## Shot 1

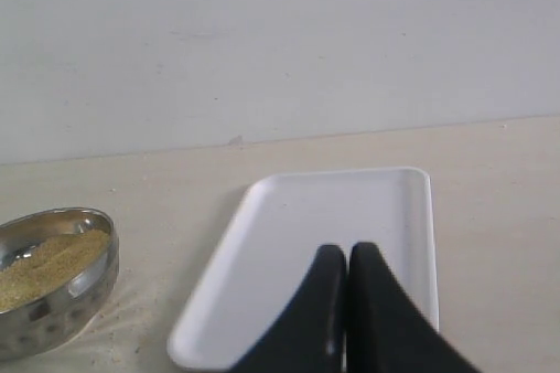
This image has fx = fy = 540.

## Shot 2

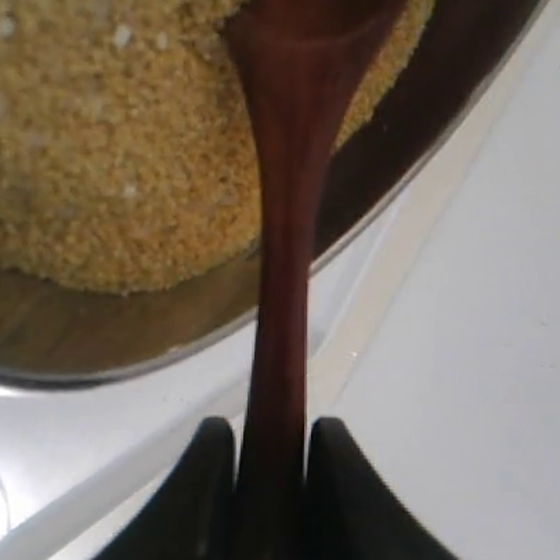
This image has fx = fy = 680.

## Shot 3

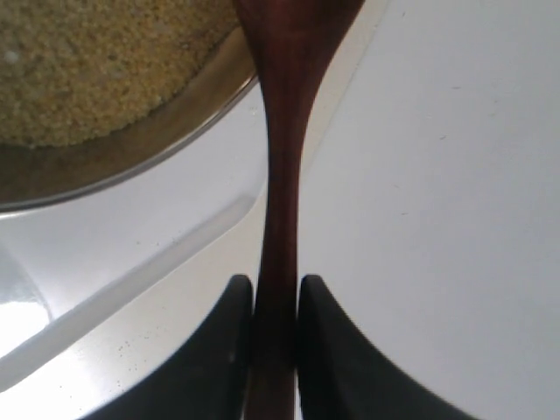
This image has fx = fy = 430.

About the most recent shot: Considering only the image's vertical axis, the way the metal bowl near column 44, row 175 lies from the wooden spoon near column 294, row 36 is down.
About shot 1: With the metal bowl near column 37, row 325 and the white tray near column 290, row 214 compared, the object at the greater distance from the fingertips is the white tray.
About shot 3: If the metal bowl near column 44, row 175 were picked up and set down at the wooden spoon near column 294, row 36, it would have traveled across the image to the right.
